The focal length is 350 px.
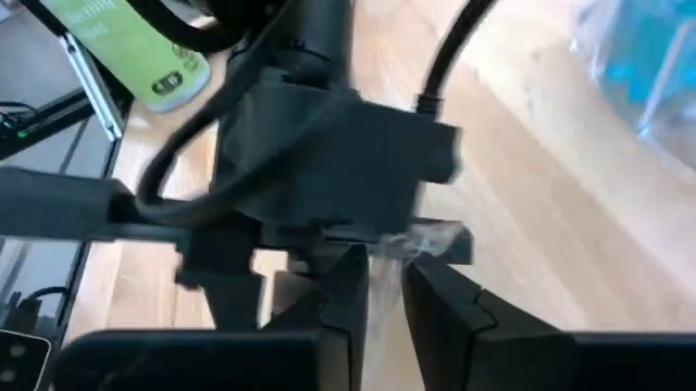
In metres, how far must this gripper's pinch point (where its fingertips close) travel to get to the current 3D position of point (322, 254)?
0.045

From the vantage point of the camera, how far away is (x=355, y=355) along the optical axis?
0.065m

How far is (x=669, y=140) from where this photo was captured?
222mm

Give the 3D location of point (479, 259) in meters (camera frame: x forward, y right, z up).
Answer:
(0.220, 0.081, -0.039)

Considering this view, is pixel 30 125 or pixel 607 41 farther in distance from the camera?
pixel 30 125

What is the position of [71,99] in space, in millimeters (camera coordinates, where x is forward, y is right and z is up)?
(572, -459, 161)

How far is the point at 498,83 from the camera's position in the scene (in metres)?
0.302

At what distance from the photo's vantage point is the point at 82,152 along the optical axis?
0.497 m

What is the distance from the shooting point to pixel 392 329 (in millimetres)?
212

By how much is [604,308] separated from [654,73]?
0.160m

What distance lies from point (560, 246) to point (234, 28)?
0.679 feet

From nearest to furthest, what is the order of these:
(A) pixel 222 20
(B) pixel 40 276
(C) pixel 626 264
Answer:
(A) pixel 222 20 → (C) pixel 626 264 → (B) pixel 40 276

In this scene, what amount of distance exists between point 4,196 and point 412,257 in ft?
0.392

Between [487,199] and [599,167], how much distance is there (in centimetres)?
7.3

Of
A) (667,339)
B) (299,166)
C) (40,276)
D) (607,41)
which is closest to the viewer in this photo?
(667,339)

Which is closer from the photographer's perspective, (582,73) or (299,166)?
(299,166)

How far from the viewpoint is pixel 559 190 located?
22.8cm

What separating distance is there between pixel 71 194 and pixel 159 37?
39.7cm

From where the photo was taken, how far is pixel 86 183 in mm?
115

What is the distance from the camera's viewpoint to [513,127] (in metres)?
0.270

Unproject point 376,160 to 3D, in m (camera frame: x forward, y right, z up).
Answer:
(0.095, 0.007, 0.010)

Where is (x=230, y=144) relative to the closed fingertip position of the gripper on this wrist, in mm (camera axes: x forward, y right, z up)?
(25, -56, 38)

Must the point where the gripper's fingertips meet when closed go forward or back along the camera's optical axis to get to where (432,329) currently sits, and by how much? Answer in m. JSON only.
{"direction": "back", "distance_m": 0.032}

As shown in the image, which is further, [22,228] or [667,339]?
[22,228]

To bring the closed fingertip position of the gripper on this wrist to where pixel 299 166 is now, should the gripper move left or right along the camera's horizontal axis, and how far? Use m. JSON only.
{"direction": "left", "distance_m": 0.024}

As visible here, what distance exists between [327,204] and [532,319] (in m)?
0.054

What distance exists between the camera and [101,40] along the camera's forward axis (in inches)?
15.75
